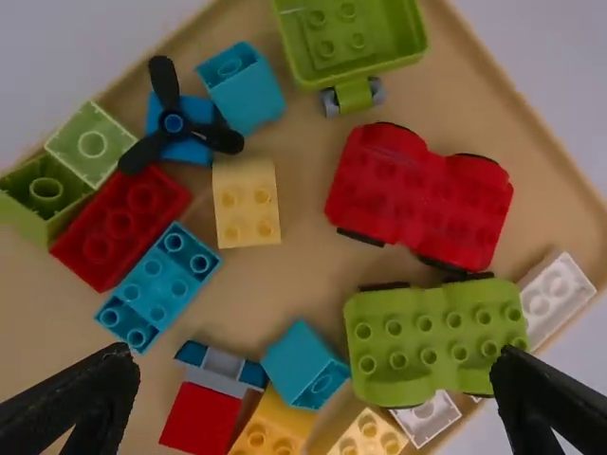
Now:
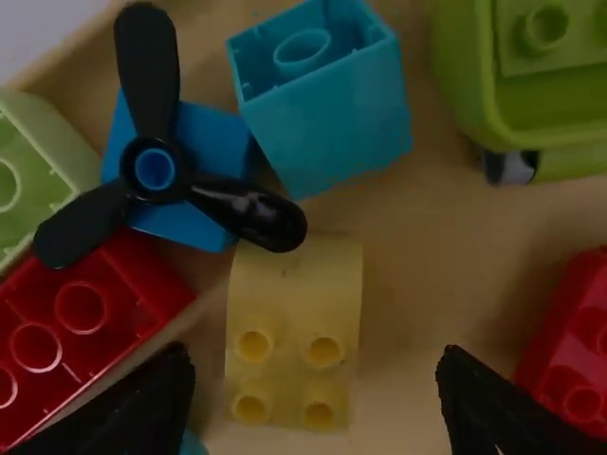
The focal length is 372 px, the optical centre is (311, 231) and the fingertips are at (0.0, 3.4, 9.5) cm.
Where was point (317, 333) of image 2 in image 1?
[256, 189]
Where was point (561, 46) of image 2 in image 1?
[335, 55]
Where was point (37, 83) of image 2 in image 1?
[104, 99]
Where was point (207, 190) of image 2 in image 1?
[197, 132]
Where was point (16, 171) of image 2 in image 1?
[104, 136]
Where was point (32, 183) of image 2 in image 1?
[112, 141]
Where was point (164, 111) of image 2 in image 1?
[174, 98]
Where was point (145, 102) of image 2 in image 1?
[166, 95]
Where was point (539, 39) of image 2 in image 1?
[325, 52]
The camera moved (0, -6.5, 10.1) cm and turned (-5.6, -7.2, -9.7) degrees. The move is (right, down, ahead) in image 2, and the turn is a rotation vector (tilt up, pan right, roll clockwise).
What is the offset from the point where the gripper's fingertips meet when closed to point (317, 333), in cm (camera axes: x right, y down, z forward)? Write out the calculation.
In image 1: (256, 189)
Lens distortion: small
Corrected for the turn = (256, 189) rotated by (5.6, 7.2, 9.7) degrees = (313, 148)
Disparity in y = 148 - 333 = -185 px
Pixels from centre = 148 - 231 = -83 px
Depth = (focal length · move down - pixels from centre · move ahead) / disparity = (372 · (-6.5) - (-83) · 10.1) / (-185) = (-2418 - (-838.3)) / (-185) = -1579.7 / (-185) = 8.5 cm
Right of the camera = (x - centre x) · depth / focal length = (317 - 311) · 8.5 / 372 = 0.1 cm
Down from the camera = (y - centre y) · depth / focal length = (333 - 231) · 8.5 / 372 = 2.3 cm
From the fingertips = (right, down, depth) - fingertips = (0.1, 2.3, 8.5) - (0.0, 3.4, 9.5) = (0.1, -1.1, -1.0) cm
Between the fingers? maybe
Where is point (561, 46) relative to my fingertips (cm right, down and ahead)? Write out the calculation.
In image 1: (335, 55)
Lens distortion: small
Corrected for the turn = (335, 55) rotated by (5.6, 7.2, 9.7) degrees = (420, 15)
Disparity in x = 420 - 561 = -141 px
Pixels from centre = 420 - 311 = 109 px
Depth = (focal length · move right - pixels from centre · move ahead) / disparity = (372 · 0 - 109 · 10.1) / (-141) = (0 - 1100.9) / (-141) = -1100.9 / (-141) = 7.8 cm
Right of the camera = (x - centre x) · depth / focal length = (561 - 311) · 7.8 / 372 = 5.2 cm
Down from the camera = (y - centre y) · depth / focal length = (46 - 231) · 7.8 / 372 = -3.9 cm
From the fingertips = (right, down, depth) - fingertips = (5.2, -3.9, 7.8) - (0.0, 3.4, 9.5) = (5.2, -7.3, -1.7) cm
Between the fingers? no
